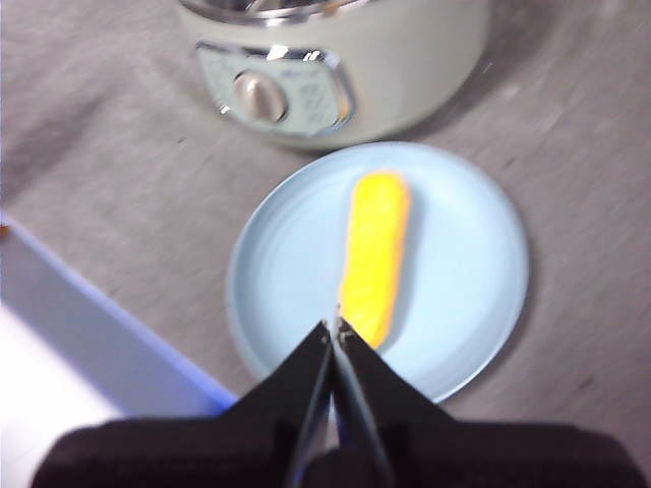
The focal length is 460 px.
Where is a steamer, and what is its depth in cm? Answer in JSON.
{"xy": [406, 71], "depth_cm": 31.7}
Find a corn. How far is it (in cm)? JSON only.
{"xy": [374, 256], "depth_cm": 30.1}
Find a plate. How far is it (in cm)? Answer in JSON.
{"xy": [468, 254], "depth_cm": 32.0}
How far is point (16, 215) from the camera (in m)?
0.44
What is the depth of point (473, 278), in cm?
31.2
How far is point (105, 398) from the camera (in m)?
0.34
